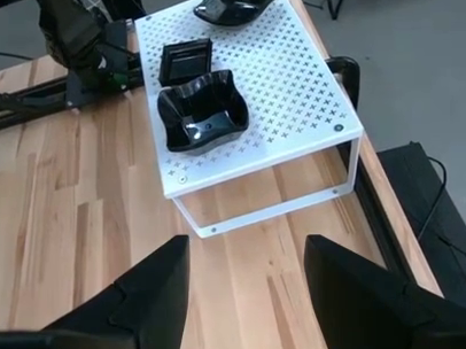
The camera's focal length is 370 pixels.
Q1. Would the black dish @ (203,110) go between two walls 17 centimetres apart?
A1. Yes

